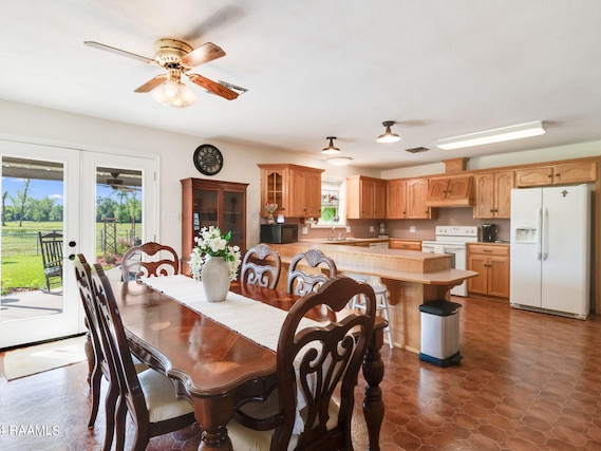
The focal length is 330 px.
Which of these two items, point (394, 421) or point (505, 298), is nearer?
point (394, 421)

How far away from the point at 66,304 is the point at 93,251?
60 cm

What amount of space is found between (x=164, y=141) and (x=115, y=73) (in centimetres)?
166

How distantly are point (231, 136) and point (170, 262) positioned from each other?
2.05m

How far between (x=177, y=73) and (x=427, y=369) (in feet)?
9.97

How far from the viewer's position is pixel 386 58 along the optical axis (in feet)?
7.57

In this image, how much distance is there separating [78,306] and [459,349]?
402 centimetres

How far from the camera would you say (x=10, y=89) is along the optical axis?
288 cm

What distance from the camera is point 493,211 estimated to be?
17.6ft

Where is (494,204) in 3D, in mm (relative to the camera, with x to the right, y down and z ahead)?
(3163, -343, 5335)

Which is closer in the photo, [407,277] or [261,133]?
[407,277]

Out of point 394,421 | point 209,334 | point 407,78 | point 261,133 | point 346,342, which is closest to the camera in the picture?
point 346,342

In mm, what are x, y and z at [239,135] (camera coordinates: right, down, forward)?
(-819, -1201, 4428)

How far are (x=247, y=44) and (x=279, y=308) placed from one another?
169 centimetres

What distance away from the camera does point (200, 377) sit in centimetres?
111

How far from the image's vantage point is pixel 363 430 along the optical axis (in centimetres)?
200

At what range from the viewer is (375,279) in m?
3.57

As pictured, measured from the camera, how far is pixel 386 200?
6.89m

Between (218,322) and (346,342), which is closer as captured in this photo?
(346,342)

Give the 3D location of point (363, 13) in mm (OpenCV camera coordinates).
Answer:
(347, -1160, 1801)

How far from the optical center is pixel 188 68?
2204 millimetres

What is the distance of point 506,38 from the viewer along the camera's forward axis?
202 cm

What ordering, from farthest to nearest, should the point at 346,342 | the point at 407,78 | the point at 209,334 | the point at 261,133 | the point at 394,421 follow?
the point at 261,133
the point at 407,78
the point at 394,421
the point at 209,334
the point at 346,342
